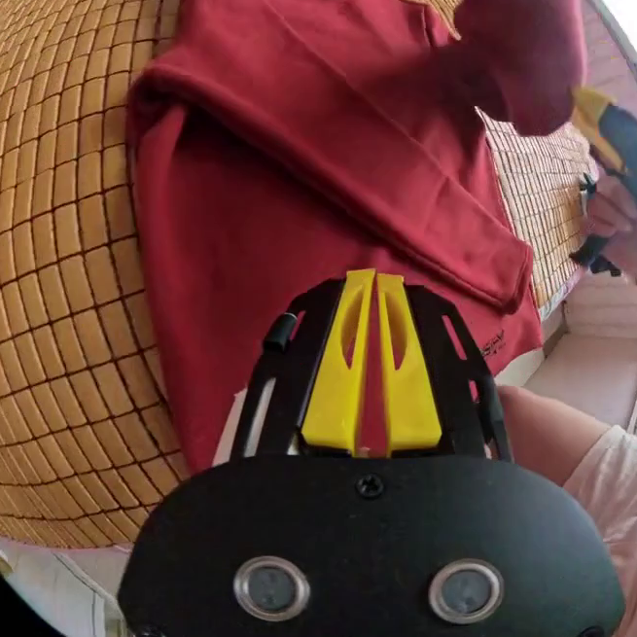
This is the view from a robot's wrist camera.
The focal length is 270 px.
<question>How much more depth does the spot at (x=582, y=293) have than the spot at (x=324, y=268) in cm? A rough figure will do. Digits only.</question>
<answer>104</answer>
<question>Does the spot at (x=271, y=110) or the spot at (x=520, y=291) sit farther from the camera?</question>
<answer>spot at (x=520, y=291)</answer>
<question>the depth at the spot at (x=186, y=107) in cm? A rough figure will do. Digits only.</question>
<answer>17</answer>
